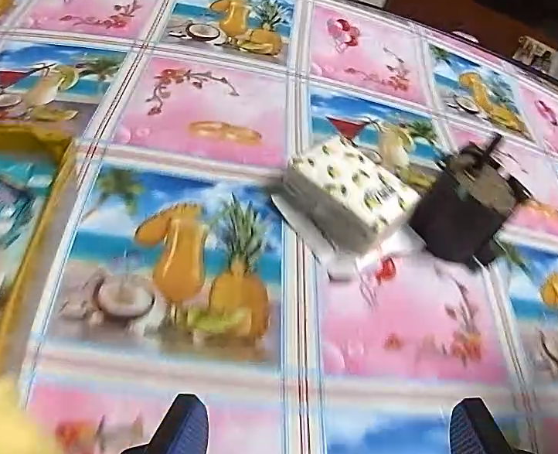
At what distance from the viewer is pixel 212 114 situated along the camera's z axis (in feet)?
1.17

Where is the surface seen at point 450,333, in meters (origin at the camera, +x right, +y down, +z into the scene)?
(0.105, 0.064, 0.274)

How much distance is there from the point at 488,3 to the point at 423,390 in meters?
1.66

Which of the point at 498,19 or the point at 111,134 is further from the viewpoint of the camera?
the point at 498,19

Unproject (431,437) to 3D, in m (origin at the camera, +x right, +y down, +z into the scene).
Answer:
(0.080, 0.110, 0.224)

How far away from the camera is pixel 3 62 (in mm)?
351

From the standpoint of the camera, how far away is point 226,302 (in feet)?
0.83

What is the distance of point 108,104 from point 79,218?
0.12 metres

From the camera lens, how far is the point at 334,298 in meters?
0.27

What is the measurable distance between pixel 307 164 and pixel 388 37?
304 millimetres

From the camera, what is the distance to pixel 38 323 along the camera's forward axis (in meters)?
0.22

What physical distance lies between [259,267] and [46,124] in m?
0.19

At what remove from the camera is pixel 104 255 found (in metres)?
0.25

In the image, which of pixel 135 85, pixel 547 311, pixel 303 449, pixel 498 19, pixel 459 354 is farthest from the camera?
pixel 498 19

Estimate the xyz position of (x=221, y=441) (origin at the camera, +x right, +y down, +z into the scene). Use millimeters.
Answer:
(-28, 97, 201)

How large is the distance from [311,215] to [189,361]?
0.12 m

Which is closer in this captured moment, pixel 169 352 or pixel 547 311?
pixel 169 352

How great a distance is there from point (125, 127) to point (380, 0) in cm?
147.0

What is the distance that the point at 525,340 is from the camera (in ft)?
0.93

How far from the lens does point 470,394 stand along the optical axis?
24.7cm

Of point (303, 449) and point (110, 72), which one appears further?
point (110, 72)

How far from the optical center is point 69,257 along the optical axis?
246 mm

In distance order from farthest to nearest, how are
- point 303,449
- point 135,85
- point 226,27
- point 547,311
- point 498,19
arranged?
point 498,19 > point 226,27 > point 135,85 > point 547,311 > point 303,449
